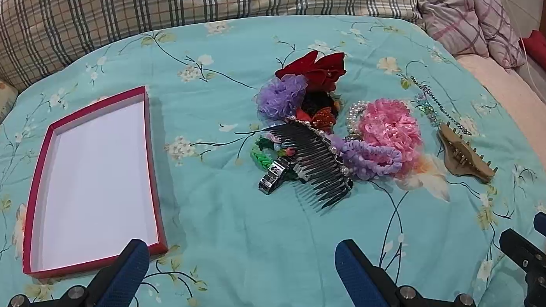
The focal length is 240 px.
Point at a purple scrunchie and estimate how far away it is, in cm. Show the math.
Location: (279, 98)
Endpoints: (257, 95), (303, 98)
Apparent size = √((303 − 257)² + (98 − 95)²) = 46 px
Actual size ≈ 6.5 cm
Distance = focal length × actual size / apparent size = 240 × 6.5 / 46 = 33.9 cm
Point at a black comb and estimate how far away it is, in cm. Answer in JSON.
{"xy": [318, 159], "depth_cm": 23.7}
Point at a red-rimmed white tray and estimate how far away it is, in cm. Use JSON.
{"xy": [93, 191], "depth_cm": 29.1}
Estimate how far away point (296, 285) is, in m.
0.19
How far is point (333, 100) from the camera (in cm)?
30.6
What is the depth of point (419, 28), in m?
0.46
